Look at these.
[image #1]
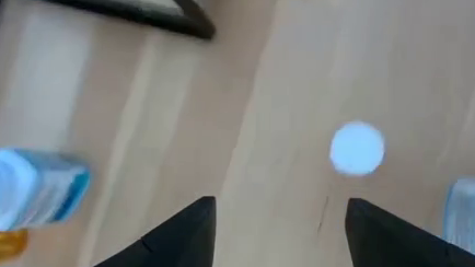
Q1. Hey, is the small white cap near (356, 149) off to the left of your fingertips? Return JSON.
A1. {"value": false}

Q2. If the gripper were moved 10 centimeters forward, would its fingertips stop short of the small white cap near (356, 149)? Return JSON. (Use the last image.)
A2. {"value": false}

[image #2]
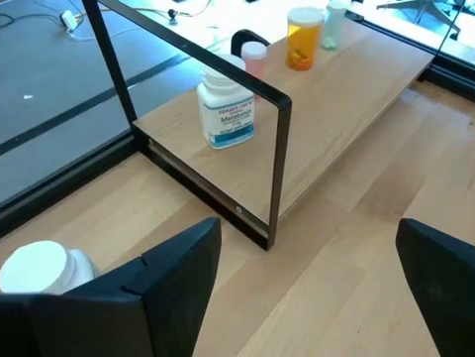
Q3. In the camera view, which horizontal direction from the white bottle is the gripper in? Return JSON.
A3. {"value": "right"}

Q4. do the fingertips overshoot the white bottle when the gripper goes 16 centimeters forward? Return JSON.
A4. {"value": false}

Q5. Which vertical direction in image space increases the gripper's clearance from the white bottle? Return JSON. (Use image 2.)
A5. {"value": "down"}

